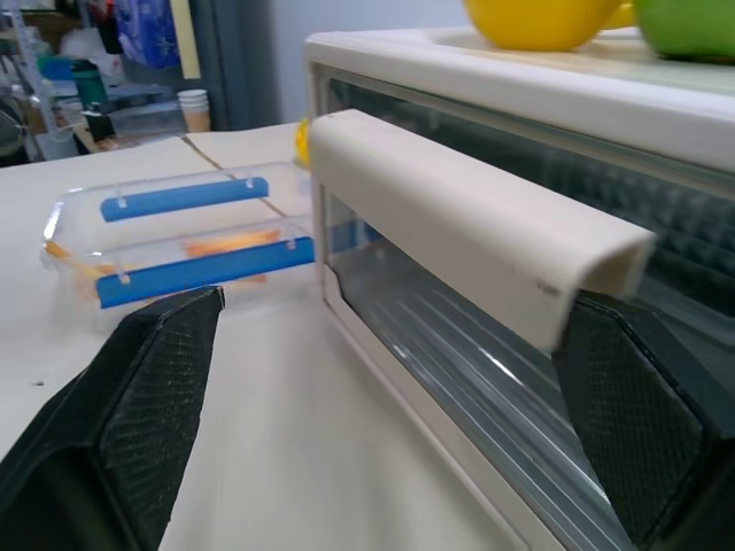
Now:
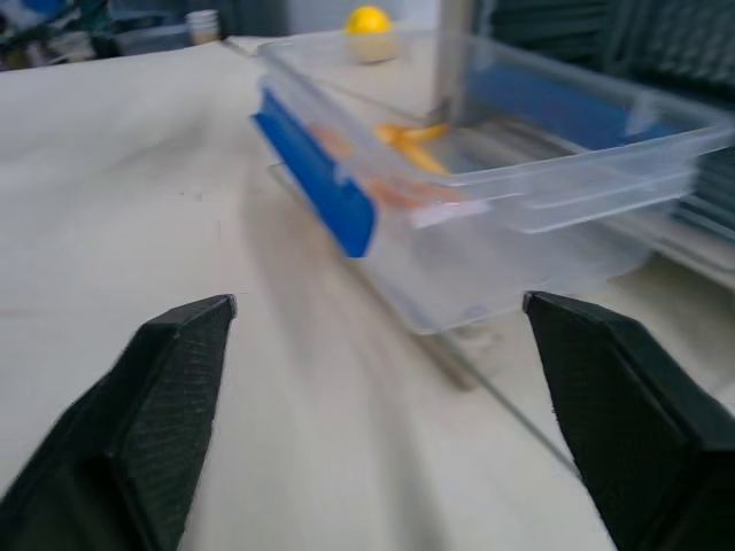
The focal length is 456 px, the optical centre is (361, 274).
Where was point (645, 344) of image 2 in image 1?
on the gripper
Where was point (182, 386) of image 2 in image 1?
on the gripper
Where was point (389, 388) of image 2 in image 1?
out of view
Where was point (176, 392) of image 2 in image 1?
on the gripper
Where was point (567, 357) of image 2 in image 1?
on the gripper
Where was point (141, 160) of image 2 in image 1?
[21, 313]
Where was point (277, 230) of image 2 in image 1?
hidden
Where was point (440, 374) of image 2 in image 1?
out of view
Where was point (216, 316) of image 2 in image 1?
on the gripper
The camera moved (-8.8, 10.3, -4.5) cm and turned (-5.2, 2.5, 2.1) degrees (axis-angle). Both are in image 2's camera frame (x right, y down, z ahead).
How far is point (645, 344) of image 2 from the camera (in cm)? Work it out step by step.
Same point in image 1: it moves with the camera, so can't triangulate
Estimated depth ~ 6.8 cm
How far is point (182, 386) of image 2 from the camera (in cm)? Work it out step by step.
Same point in image 1: it moves with the camera, so can't triangulate
Estimated depth ~ 7.2 cm
